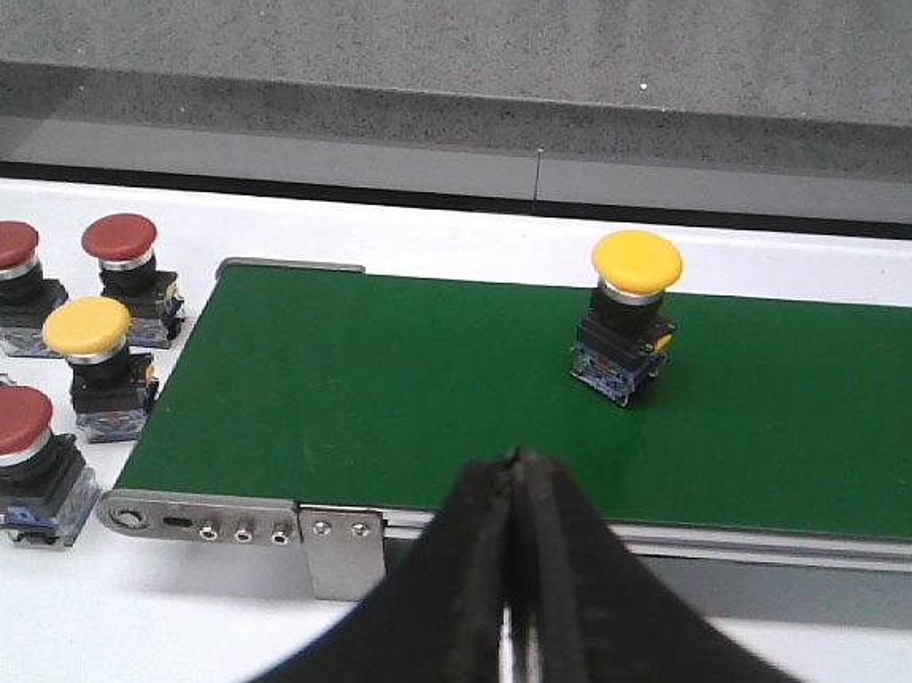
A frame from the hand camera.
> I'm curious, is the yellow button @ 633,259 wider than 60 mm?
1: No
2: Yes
1
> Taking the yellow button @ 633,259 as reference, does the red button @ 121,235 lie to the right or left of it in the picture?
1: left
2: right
1
